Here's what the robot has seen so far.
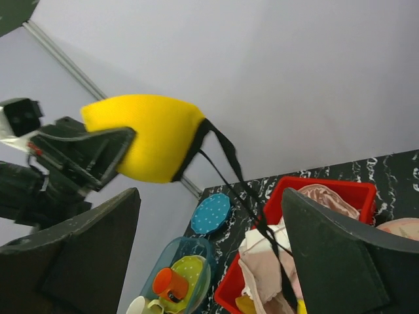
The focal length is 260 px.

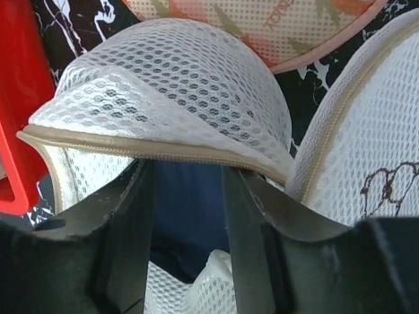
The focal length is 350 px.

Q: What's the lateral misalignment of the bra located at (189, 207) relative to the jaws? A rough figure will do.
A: 1 mm to the right
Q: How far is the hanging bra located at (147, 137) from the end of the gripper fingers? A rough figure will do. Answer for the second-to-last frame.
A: 164 mm
